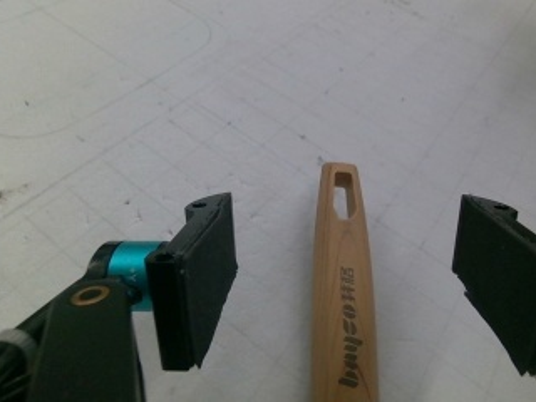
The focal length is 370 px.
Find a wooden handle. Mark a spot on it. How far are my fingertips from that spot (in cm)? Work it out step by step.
Where the fingertips would meet: pixel (340, 224), depth ≈ 11.4 cm
Wooden handle: pixel (345, 381), depth ≈ 11.4 cm
Forward = object depth - fingertip depth = 11.4 - 11.4 = 0.0 cm
Right of the fingertips ≈ 0.2 cm
Down from the fingertips ≈ 4.9 cm
Total distance = sqrt(forward^2 + right^2 + down^2) = sqrt(0.0^2 + 0.2^2 + 4.9^2) = 4.9 cm
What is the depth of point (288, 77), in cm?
22.7
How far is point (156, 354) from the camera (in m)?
0.124
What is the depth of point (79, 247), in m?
0.148
